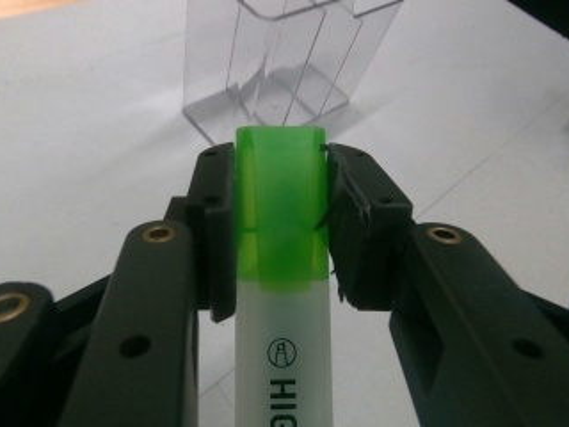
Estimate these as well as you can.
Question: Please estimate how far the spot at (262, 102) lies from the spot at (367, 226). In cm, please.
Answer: Approx. 15.3cm.

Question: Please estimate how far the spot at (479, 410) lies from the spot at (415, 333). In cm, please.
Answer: Approx. 2.5cm.

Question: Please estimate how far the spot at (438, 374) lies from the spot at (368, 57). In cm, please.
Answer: Approx. 25.3cm.

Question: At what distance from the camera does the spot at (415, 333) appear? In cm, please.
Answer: Approx. 8.0cm.

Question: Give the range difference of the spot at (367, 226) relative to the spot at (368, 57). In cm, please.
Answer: Approx. -19.2cm.

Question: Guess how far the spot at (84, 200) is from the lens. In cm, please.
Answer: Approx. 20.9cm.

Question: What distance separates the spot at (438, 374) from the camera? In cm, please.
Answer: Approx. 6.7cm.

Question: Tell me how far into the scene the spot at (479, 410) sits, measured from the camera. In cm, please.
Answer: Approx. 5.5cm.

